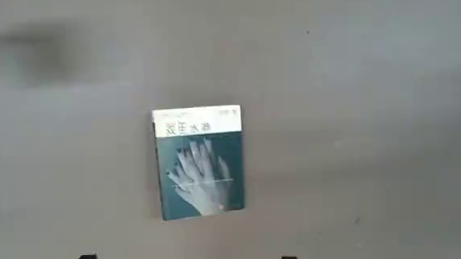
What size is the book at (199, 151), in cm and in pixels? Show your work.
Actual size ≈ 20.8 cm
Endpoints: (196, 107), (204, 215)
Size in the image = sqrt((204 - 196)^2 + (215 - 107)^2) = 108 px
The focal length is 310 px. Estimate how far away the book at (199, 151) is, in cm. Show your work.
Depth = focal length * actual size / size in the image = 310 * 20.8 / 108 = 59.7 cm
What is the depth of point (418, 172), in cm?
63.6
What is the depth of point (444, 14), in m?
0.578
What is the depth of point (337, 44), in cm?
58.3
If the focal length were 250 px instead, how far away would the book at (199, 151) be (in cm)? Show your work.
Depth = focal length * actual size / size in the image = 250 * 20.8 / 108 = 48.1 cm
